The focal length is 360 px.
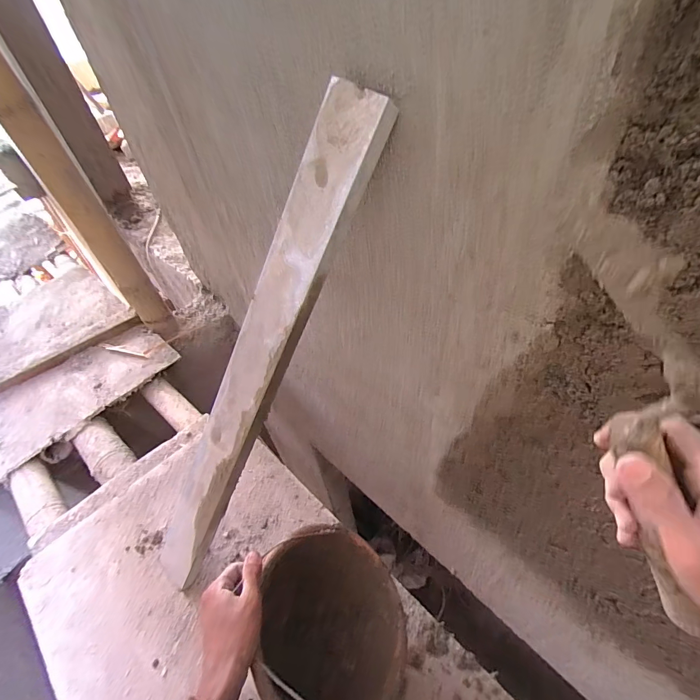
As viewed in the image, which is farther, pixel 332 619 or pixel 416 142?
pixel 332 619

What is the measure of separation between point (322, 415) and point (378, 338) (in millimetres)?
559

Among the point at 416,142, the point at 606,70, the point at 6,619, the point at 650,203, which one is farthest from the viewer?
the point at 6,619

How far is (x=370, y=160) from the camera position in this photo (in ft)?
1.21

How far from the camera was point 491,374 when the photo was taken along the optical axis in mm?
488

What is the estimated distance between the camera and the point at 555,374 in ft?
1.36

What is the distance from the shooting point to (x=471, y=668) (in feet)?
1.87

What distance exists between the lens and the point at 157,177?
36.96 inches

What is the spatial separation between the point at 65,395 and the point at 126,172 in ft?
5.07

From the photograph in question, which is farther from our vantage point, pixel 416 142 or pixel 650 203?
pixel 416 142

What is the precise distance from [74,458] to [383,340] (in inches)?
36.53

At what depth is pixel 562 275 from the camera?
0.34 metres

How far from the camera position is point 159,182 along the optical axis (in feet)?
3.10

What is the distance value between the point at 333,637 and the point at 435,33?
77.6 centimetres

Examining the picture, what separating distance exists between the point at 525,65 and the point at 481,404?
40.7cm

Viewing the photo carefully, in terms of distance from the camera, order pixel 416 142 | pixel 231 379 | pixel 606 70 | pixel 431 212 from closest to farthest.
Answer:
1. pixel 606 70
2. pixel 416 142
3. pixel 431 212
4. pixel 231 379

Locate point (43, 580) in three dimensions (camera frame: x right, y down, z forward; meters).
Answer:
(-0.585, 0.440, 0.684)

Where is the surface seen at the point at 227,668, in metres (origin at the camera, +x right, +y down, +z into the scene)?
(-0.122, 0.318, 0.358)

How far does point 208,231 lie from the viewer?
0.93m

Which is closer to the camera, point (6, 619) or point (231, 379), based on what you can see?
point (231, 379)

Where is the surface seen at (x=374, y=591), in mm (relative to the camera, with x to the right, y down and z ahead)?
(39, 390, 579)

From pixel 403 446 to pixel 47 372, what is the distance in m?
1.06

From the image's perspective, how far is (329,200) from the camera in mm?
387
